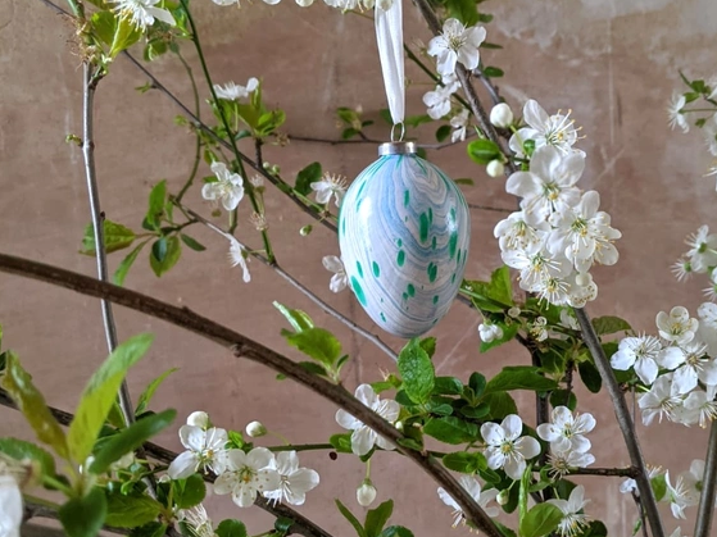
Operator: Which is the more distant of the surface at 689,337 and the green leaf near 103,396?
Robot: the surface at 689,337
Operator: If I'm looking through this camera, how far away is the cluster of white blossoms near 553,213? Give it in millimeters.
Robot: around 427 mm
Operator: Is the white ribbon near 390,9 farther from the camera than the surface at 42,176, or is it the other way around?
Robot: the surface at 42,176
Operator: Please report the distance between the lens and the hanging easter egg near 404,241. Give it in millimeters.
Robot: around 466 mm
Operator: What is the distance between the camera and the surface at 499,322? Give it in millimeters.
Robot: around 503 mm
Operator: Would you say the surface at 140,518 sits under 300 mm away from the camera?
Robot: no
